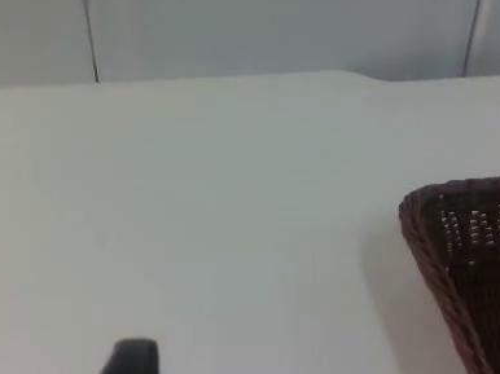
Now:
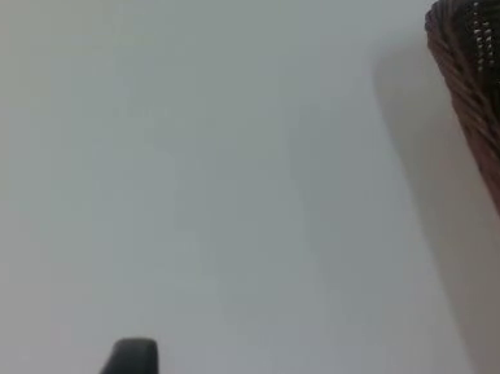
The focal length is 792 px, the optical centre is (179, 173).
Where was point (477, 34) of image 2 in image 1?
[444, 221]
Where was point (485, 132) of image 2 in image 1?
[450, 309]
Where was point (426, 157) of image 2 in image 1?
[406, 328]
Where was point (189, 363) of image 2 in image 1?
out of view
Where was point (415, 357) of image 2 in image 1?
out of view
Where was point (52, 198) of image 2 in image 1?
[78, 362]
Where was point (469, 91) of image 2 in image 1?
[436, 273]
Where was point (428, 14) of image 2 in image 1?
[400, 206]
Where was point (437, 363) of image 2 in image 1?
out of view
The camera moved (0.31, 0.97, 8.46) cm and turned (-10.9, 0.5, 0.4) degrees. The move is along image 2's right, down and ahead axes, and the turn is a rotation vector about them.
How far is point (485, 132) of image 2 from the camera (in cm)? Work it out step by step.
In image 1: (450, 309)
Lens distortion: small
Without the rotation = (450, 309) rotated by (10.9, -0.5, -0.4) degrees = (439, 155)
Parallax in x = 439 - 485 = -46 px
Pixels from centre = 439 - 179 = 260 px
Depth = (focal length * move right - pixels from centre * move ahead) / parallax = (792 * 0.31 - 260 * 8.46) / (-46) = (245.52 - 2199.6) / (-46) = -1954.08 / (-46) = 42.5 cm
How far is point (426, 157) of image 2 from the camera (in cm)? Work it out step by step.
In image 1: (406, 328)
Lens distortion: small
Without the rotation = (406, 328) rotated by (10.9, -0.5, -0.4) degrees = (395, 174)
Parallax in x = 395 - 426 = -31 px
Pixels from centre = 395 - 179 = 216 px
Depth = (focal length * move right - pixels from centre * move ahead) / parallax = (792 * 0.31 - 216 * 8.46) / (-31) = (245.52 - 1827.36) / (-31) = -1581.84 / (-31) = 51.0 cm
